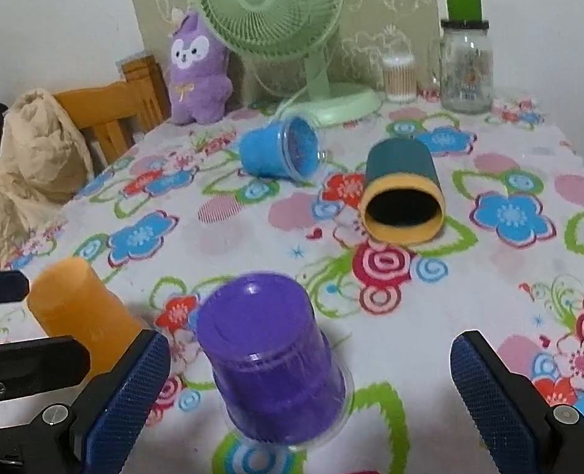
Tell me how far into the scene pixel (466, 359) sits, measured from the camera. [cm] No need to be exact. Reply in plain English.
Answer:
The distance from the camera to pixel (466, 359) is 10 centimeters.
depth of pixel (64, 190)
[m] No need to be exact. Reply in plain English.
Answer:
Pixel (64, 190) lies at roughly 0.80 meters from the camera.
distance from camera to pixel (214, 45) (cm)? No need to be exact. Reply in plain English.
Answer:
In this image, the depth of pixel (214, 45) is roughly 60 centimeters.
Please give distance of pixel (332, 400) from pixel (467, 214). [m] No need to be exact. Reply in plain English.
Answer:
The direct distance between pixel (332, 400) and pixel (467, 214) works out to 0.22 meters.
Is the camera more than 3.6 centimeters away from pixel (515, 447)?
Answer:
yep
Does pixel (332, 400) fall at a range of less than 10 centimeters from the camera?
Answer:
nope
